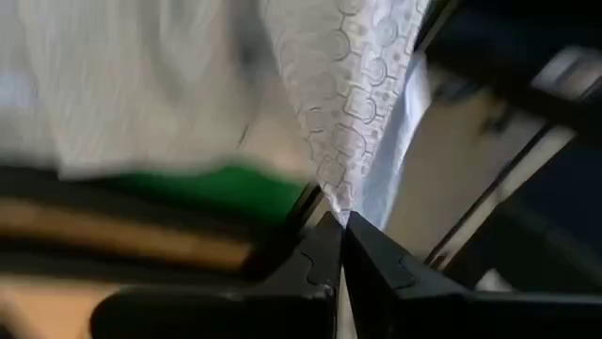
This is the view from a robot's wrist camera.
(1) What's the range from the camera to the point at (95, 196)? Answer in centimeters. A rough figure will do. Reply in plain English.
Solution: The point at (95, 196) is at a depth of 18 centimeters.
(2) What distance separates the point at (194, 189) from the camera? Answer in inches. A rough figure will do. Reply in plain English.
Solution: Along the camera's viewing axis, the point at (194, 189) is 8 inches out.
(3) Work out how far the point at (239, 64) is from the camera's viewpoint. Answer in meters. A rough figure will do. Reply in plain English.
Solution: The estimated depth of the point at (239, 64) from the camera is 0.17 meters.
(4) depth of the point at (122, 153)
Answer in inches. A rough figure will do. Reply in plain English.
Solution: The camera sees the point at (122, 153) at a depth of 7 inches.
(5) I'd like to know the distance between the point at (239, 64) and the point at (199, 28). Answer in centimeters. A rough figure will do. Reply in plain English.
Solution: The estimated distance from the point at (199, 28) to the point at (239, 64) is 3 centimeters.
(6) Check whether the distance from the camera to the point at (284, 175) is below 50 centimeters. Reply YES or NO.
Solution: YES
